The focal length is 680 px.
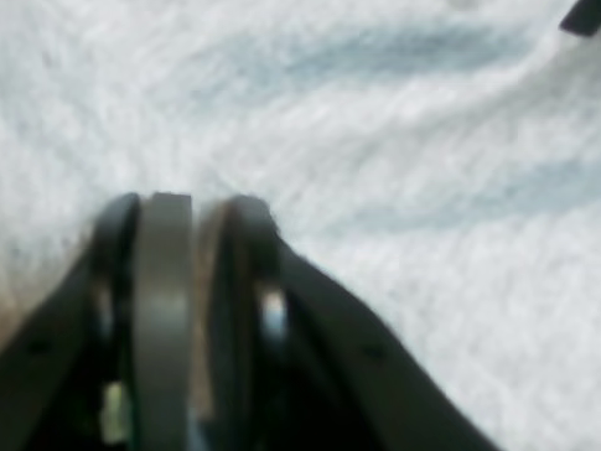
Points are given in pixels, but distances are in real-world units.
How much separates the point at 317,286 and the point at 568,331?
0.150 feet

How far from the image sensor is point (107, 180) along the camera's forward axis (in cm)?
11.3

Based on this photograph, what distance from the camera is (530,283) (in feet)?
0.378

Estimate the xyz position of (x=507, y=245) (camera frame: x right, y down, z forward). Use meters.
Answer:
(0.033, 0.004, 0.116)

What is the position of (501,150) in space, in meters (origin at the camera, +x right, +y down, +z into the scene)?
(0.031, -0.011, 0.114)

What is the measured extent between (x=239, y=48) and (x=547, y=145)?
5.1 centimetres

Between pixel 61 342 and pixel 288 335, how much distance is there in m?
0.029

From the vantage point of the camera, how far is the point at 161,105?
11.6 cm

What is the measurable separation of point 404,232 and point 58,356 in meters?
0.060

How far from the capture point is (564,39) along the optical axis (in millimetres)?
123

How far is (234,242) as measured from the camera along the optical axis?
0.096 meters

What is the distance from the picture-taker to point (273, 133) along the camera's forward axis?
0.388 ft

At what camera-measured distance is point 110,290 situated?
8.8cm

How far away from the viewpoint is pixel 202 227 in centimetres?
11.3

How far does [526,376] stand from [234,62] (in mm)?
70

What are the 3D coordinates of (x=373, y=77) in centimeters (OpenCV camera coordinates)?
(1.1, -2.4, 11.8)

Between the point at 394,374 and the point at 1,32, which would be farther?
the point at 1,32

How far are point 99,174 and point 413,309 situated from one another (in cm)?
5.7

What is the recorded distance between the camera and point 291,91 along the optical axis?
11.8 centimetres

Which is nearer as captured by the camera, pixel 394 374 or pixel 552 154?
pixel 394 374
